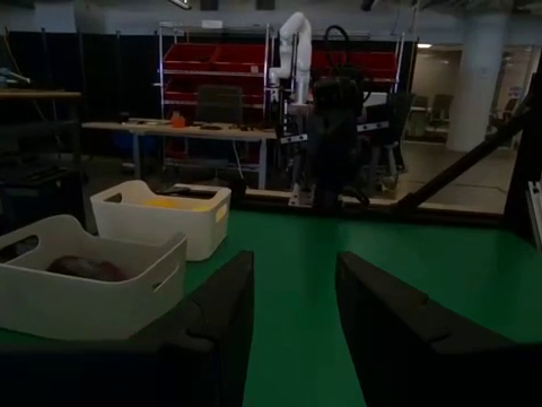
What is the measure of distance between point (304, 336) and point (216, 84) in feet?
11.814

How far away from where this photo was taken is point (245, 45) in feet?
11.962

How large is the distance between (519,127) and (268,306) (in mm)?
585

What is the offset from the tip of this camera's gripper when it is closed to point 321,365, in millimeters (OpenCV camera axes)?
(38, 133, 233)

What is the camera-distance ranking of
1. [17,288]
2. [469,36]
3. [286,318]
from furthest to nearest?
[469,36], [286,318], [17,288]

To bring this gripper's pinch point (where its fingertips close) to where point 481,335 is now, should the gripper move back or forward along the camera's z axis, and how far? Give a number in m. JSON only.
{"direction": "back", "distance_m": 0.049}

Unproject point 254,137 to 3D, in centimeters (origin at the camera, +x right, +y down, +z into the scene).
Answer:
(-12.7, -50.9, 282.9)

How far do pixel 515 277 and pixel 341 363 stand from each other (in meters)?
0.340

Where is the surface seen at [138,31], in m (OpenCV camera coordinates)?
(-1.427, -1.851, 3.909)

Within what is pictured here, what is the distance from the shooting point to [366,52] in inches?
153.02

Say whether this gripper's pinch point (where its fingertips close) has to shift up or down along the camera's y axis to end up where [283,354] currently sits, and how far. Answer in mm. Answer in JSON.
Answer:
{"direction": "down", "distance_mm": 127}

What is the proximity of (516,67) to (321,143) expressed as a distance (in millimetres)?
4268

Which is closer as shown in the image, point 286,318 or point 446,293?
point 286,318

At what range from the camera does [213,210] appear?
53.2 cm

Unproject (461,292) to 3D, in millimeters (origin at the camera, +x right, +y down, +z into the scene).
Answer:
(251, 117, 482)

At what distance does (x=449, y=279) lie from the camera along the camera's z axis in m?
0.515

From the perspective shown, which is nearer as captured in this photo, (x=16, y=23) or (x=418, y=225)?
(x=418, y=225)

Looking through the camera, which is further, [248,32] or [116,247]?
[248,32]

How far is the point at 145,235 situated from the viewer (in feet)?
1.765

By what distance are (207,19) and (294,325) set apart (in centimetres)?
406.1

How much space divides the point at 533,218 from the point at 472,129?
3.746 m

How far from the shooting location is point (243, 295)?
0.260 ft

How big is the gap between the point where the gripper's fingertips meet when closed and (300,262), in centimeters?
44.6

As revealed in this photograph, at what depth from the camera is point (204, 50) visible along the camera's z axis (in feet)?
12.120

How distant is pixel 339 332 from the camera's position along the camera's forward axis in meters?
0.393

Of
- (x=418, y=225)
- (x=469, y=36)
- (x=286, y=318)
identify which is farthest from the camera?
(x=469, y=36)

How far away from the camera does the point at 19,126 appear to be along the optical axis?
3227 millimetres
